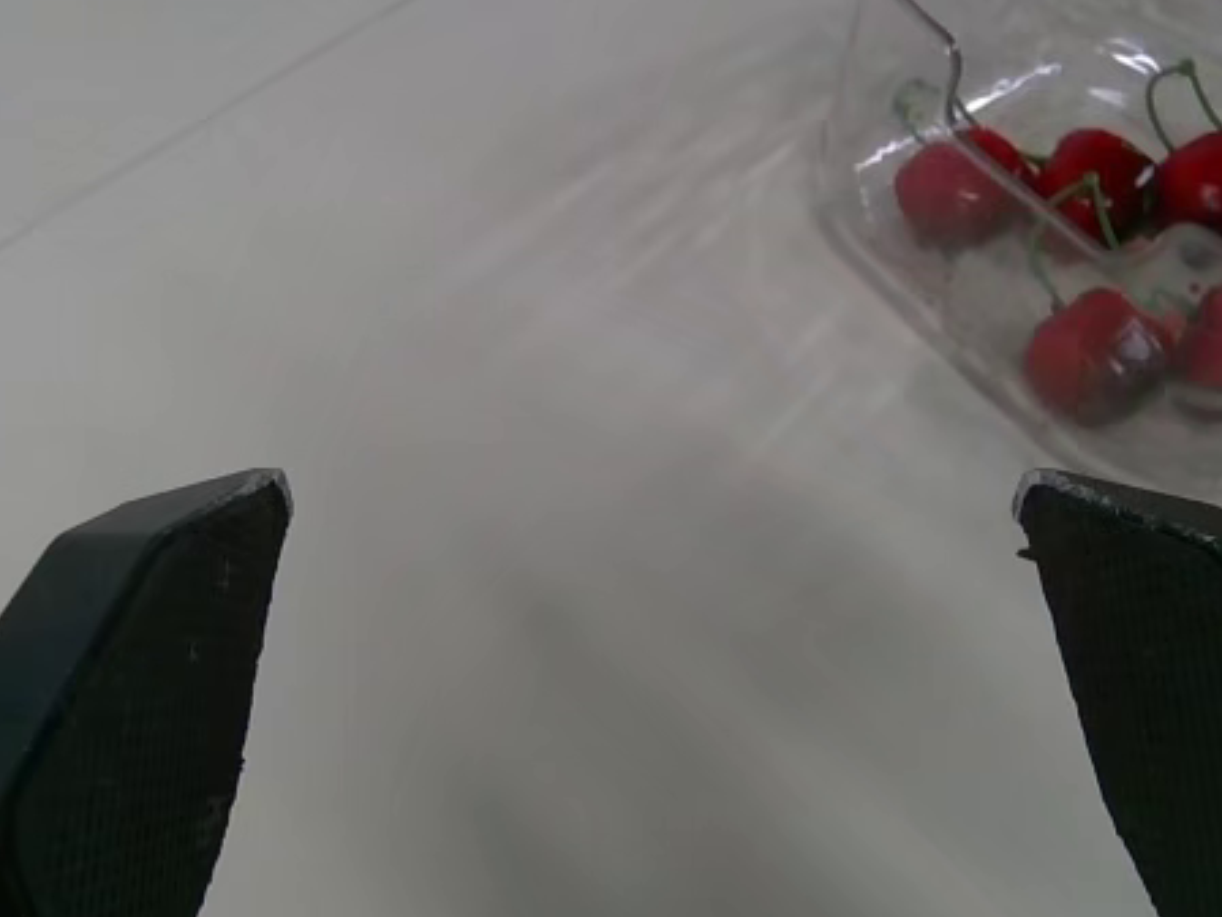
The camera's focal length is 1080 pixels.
Width of the red cherry at (1095, 357) please. (in millimeters) Leave out the unit.
Answer:
28
please estimate depth for the red cherry at (1095, 357)
(in millimeters) Leave out the unit.
Answer:
241
